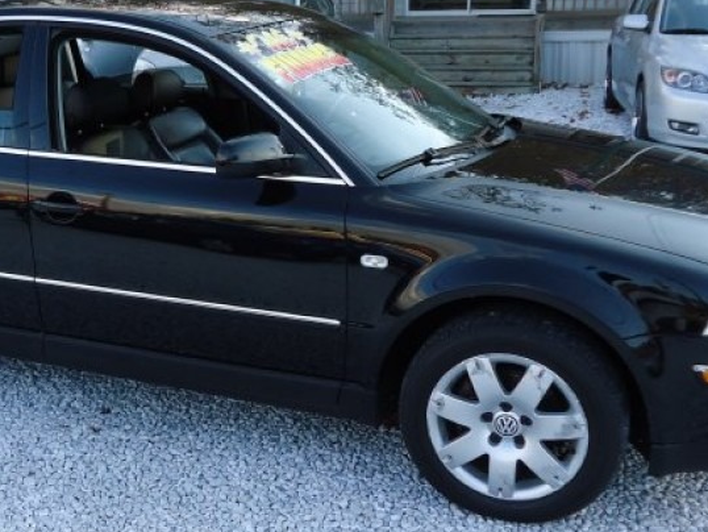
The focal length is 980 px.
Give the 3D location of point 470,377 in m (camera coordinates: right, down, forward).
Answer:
(0.37, 0.36, 3.21)

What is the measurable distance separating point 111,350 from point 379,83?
151 centimetres

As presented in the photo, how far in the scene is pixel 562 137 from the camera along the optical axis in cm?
432

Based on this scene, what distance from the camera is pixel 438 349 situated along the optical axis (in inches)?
127

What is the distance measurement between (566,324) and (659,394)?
339 millimetres

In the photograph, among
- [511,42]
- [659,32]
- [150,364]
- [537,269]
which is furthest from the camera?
[511,42]

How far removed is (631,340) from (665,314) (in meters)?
0.12

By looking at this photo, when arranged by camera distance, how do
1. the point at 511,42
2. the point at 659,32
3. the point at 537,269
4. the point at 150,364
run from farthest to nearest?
the point at 511,42, the point at 659,32, the point at 150,364, the point at 537,269

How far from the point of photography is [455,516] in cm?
334

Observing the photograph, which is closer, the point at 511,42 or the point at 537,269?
the point at 537,269

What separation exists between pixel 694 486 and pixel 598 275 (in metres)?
0.98

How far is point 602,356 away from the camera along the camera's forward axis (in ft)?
10.2

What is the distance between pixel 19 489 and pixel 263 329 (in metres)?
1.07

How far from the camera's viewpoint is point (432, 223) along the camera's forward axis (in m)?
3.22

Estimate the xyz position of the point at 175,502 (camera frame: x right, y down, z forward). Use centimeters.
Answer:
(-63, 83, 340)

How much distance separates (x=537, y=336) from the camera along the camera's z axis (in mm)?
3114

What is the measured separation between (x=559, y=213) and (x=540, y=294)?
0.34 m

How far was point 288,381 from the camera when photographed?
3.48 meters

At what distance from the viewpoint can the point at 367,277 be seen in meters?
3.28

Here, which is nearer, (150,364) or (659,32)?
(150,364)

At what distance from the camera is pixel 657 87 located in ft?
27.7

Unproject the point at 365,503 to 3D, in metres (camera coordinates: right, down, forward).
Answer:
(0.04, 0.82, 3.41)

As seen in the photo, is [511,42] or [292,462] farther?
[511,42]
